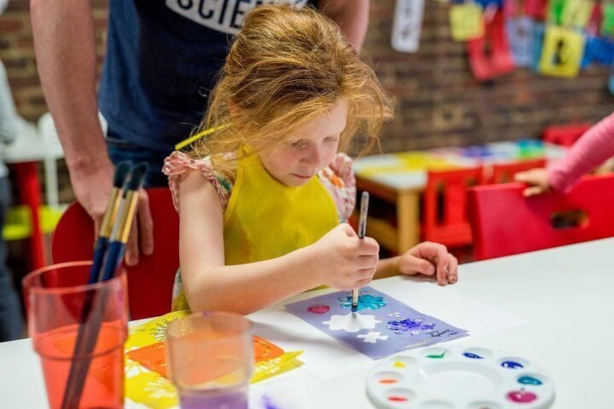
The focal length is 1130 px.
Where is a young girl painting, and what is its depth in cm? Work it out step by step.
Position in the image: (283, 173)
Endpoints: (266, 305), (300, 10)
Size in pixels = sqrt((300 - 266)^2 + (305 - 10)^2) = 297 px
Physical size: about 37.2 cm
Distance = focal length * physical size / size in pixels = 1130 * 37.2 / 297 = 141.5 cm
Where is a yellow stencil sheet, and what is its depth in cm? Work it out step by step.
Position in the image: (152, 358)
Endpoints: (124, 365), (298, 360)
Size in pixels = sqrt((298 - 124)^2 + (365 - 360)^2) = 174 px
Physical size: about 18.2 cm
Distance = focal length * physical size / size in pixels = 1130 * 18.2 / 174 = 118.2 cm
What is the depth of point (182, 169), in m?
1.42
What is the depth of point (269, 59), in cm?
137.0
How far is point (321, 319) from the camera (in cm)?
129.6
